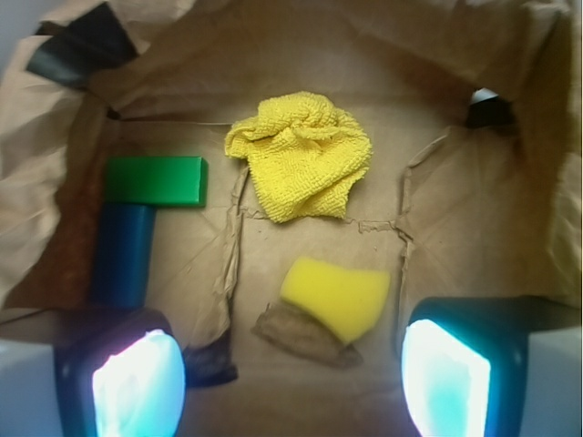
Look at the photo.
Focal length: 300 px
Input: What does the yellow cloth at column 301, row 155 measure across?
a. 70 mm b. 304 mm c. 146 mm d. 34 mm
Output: a. 70 mm
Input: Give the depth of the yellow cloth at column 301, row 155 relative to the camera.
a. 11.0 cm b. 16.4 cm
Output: b. 16.4 cm
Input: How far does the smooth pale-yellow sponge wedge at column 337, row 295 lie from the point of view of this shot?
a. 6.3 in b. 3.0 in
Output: a. 6.3 in
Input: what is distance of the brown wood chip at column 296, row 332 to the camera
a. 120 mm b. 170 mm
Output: b. 170 mm
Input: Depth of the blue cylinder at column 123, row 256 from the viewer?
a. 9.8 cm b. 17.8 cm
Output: b. 17.8 cm
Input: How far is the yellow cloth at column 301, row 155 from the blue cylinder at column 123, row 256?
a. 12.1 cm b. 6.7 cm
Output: a. 12.1 cm
